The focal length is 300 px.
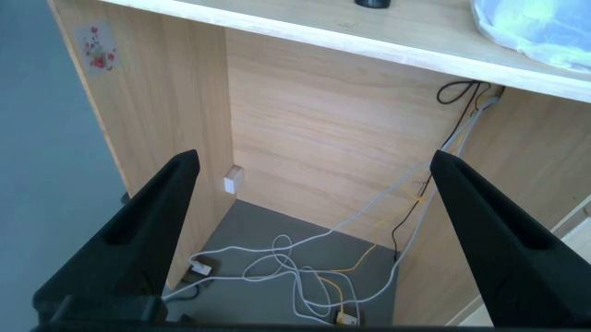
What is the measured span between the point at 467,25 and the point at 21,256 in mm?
1566

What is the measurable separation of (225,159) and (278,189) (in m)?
0.246

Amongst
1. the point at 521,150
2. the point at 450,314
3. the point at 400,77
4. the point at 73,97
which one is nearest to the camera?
the point at 521,150

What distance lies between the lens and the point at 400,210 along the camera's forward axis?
3.573 feet

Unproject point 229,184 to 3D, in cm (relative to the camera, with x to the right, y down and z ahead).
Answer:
(-26.2, 6.9, 120.6)

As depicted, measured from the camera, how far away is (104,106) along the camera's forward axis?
1.881 ft

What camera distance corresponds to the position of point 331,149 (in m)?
1.030

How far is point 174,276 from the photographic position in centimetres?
105.0

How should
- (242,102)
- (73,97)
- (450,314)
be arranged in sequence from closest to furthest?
(450,314) → (242,102) → (73,97)

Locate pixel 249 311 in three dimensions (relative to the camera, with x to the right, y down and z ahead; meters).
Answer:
(-0.159, 0.496, 1.046)

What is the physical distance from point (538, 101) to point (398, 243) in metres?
0.762

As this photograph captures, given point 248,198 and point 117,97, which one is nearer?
point 117,97

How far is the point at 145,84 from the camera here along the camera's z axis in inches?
25.88

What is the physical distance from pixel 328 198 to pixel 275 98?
1.458 feet

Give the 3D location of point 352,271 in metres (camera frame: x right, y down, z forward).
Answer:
(0.211, 0.393, 1.148)

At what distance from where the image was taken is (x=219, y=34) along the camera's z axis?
86.0 cm

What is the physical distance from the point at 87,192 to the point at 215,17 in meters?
1.384

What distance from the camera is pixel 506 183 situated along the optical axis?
57.9cm

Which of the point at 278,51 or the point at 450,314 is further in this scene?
the point at 278,51

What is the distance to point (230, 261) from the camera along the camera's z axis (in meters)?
1.162

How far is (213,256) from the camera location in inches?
46.10

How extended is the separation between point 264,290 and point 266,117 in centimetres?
61.3

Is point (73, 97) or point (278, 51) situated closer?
point (278, 51)
